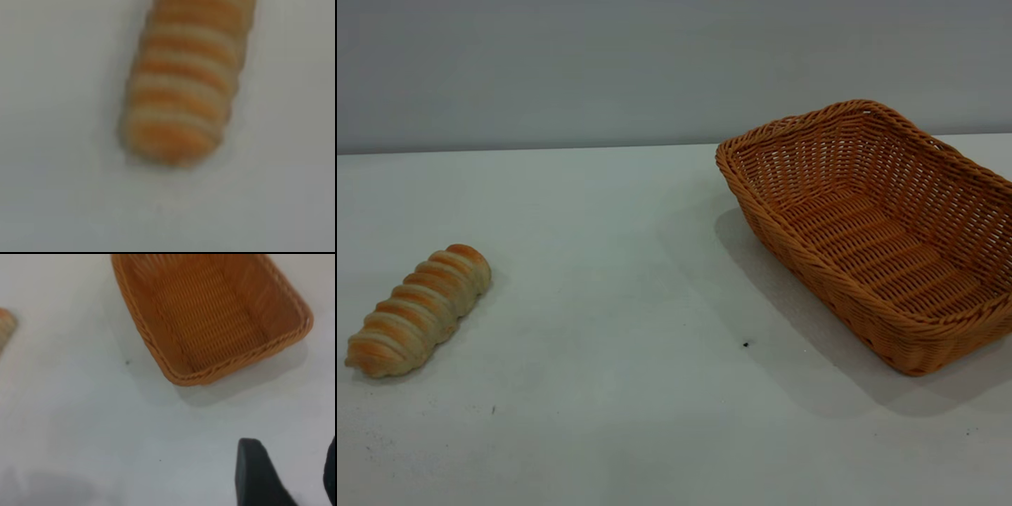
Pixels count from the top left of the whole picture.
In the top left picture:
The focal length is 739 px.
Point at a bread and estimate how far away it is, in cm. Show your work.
Pixel: (189, 55)
Endpoints: (139, 41), (240, 69)
Span in pixels = √((240 - 139)² + (69 - 41)²) = 105 px
Physical span ≈ 6.3 cm
Distance from the camera = focal length × physical span / span in pixels = 739 × 6.3 / 105 = 44.3 cm
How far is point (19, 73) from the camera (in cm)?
46.1
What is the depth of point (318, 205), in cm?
44.4
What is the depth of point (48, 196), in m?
0.436
